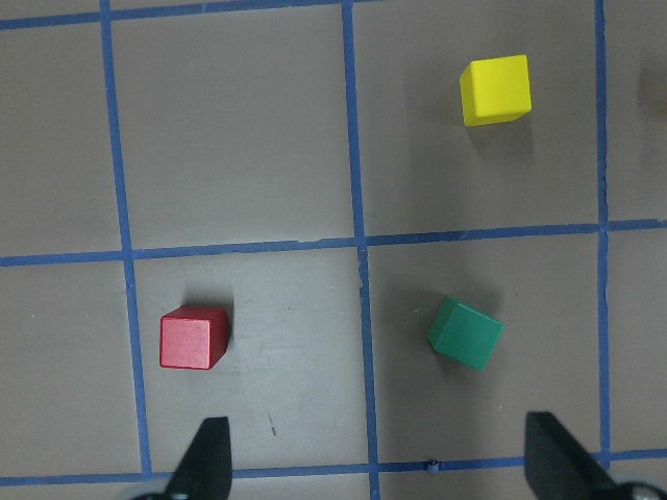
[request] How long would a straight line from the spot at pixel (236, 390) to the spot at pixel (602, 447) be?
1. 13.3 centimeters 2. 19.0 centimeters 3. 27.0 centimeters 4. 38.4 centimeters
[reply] 4. 38.4 centimeters
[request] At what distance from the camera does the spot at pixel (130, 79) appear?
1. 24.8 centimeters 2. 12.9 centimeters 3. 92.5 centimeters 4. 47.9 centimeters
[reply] 4. 47.9 centimeters
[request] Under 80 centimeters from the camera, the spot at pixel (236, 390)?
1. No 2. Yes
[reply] 2. Yes
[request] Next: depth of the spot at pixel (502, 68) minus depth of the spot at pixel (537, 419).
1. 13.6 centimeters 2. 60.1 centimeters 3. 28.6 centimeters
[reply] 3. 28.6 centimeters
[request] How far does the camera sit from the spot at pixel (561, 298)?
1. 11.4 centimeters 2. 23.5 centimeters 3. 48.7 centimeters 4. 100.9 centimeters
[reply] 3. 48.7 centimeters
